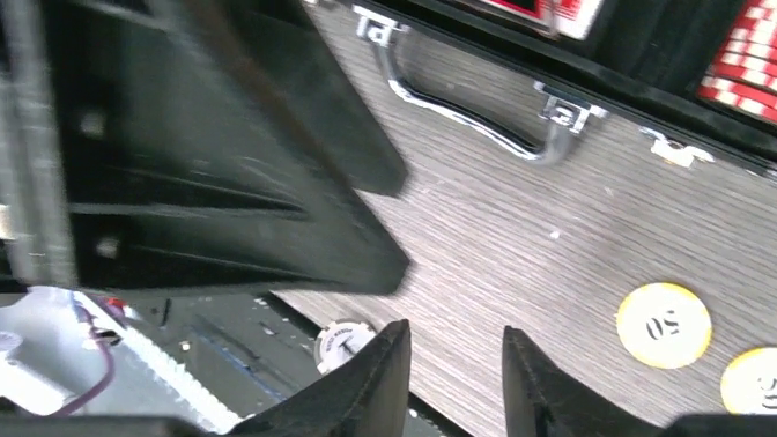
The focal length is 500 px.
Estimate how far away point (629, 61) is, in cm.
20.9
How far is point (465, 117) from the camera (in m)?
0.25
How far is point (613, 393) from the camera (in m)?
0.25
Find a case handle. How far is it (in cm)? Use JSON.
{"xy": [567, 110], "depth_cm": 20.4}
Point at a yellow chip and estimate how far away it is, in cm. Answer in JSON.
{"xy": [663, 315], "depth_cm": 22.9}
